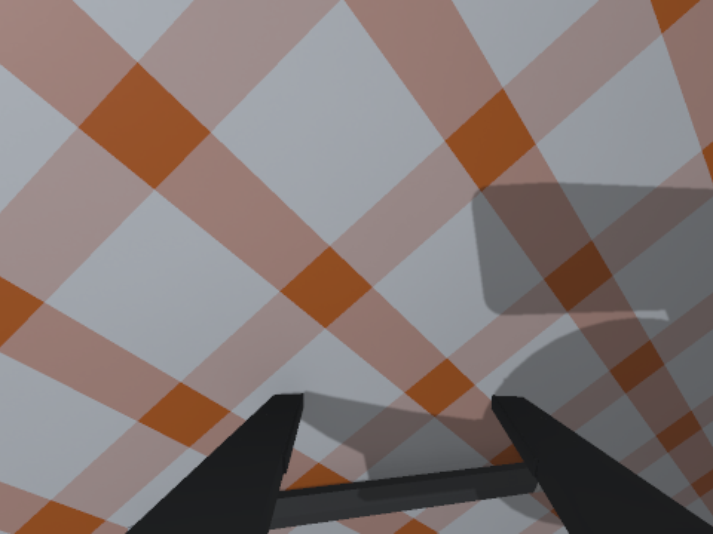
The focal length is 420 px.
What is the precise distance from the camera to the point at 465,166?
0.304 feet

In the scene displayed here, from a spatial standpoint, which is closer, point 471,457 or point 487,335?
point 487,335

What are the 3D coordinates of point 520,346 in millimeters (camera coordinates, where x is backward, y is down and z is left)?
(-121, 23, -47)

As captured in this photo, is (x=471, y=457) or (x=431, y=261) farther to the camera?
(x=471, y=457)

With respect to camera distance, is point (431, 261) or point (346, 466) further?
point (346, 466)

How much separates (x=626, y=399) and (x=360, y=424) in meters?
0.09

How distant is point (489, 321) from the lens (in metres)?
0.11

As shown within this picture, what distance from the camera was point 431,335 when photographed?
0.366ft

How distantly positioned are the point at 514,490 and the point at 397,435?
0.05 meters

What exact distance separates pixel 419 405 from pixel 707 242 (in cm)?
9.3

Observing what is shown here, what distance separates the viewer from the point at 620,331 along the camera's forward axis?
0.419 feet

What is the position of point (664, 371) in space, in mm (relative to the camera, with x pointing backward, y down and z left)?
(-141, 35, -102)

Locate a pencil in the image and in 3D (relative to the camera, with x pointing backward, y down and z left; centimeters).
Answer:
[400,494], at (-12.7, 6.8, -1.3)

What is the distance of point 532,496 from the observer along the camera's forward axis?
0.16 metres

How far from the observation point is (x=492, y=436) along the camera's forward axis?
0.14m

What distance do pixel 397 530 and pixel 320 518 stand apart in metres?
0.04

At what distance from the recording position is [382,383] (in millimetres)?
115

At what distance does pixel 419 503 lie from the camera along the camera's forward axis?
0.420 feet
